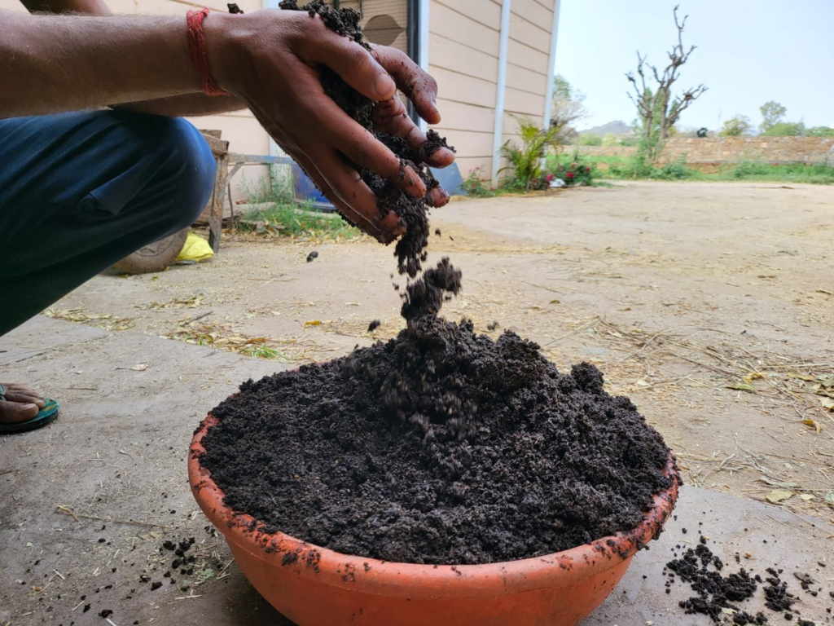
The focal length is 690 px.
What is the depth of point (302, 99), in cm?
48.5
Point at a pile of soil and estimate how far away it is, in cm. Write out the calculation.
Location: (437, 447)
Endpoints: (204, 440), (667, 453)
Apparent span = √((667 - 204)² + (453 - 440)²) = 463 px
Actual span ≈ 40.2 cm
Depth = focal length · actual span / apparent span = 690 · 40.2 / 463 = 59.9 cm
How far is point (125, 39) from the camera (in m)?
0.519
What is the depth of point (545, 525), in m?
0.520
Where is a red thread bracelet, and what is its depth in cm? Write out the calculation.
Location: (201, 52)
Endpoints: (192, 9), (211, 95)
Apparent span = √((211 - 192)² + (95 - 9)²) = 88 px
Actual span ≈ 6.4 cm
Depth = focal length · actual span / apparent span = 690 · 6.4 / 88 = 50.2 cm
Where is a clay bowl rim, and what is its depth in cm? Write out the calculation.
Location: (422, 574)
Endpoints: (215, 526), (656, 536)
Apparent span = √((656 - 215)² + (536 - 526)²) = 441 px
Actual span ≈ 30.5 cm
Depth = focal length · actual span / apparent span = 690 · 30.5 / 441 = 47.7 cm
